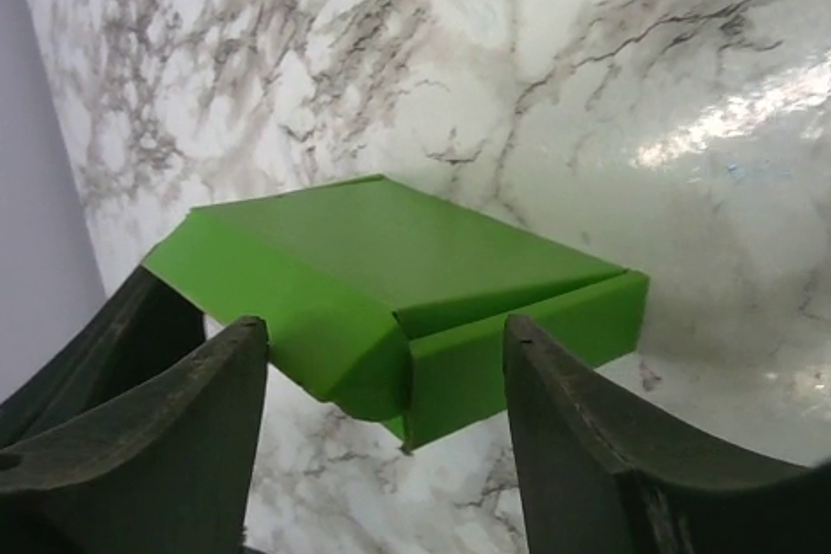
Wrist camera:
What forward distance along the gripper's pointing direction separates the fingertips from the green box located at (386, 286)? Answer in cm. 1.4
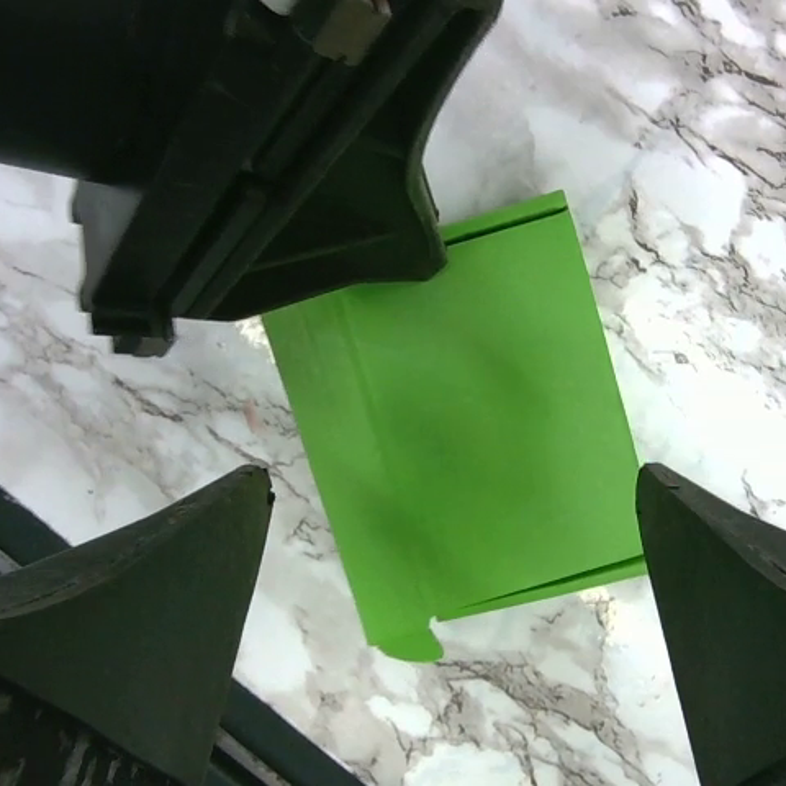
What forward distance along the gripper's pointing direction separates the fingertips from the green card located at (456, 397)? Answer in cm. 5.5
